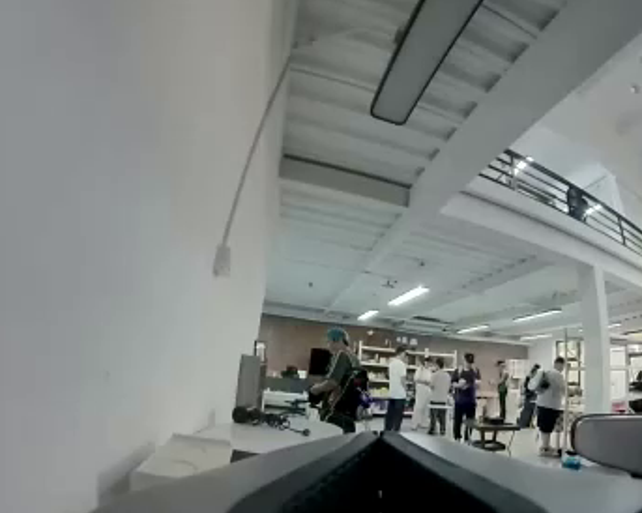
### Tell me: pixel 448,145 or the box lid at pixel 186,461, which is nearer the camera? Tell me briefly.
The box lid at pixel 186,461, I think.

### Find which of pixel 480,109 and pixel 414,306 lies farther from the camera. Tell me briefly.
My answer is pixel 414,306.

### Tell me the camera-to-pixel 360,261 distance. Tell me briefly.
Pixel 360,261 sits about 13.3 feet away.

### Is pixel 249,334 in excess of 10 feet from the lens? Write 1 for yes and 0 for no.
0

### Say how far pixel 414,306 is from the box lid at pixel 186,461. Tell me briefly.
roughly 15.0 feet

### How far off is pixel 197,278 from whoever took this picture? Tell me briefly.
About 2.6 feet from the camera.

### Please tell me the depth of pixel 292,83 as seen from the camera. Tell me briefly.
It's about 5.4 feet away.

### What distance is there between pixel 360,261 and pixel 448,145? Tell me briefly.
It comes to 7.9 feet.

